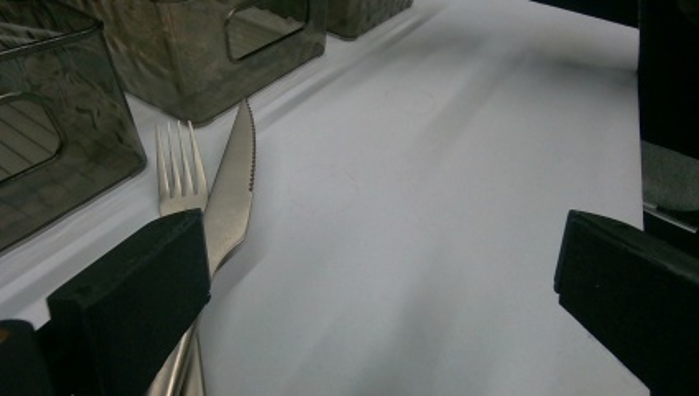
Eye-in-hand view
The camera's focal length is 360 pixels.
**Question:** how much further back is the fork at (180, 169) compared to the serrated knife at (231, 187)
Use inches. Roughly is fine.
**Answer:** Just about 1 in.

**Question:** Need depth of the spot at pixel (83, 56) from the camera. Use inches. Roughly is fine.
**Answer:** 6 in.

**Question:** Let me know the depth of the spot at pixel (93, 101). Use inches. Roughly is fine.
**Answer:** About 6 in.

**Question:** Compared with the spot at pixel (506, 98), is the spot at pixel (271, 61) farther from the camera? Yes or no?
**Answer:** no

**Question:** Measure how far the spot at pixel (520, 150) and the serrated knife at (231, 187) are from each other. Use inches. Roughly is fine.
**Answer:** Looks like 8 in.

**Question:** Depth reading at the spot at pixel (164, 287)? Use inches. Roughly is fine.
**Answer:** 3 in from the camera.

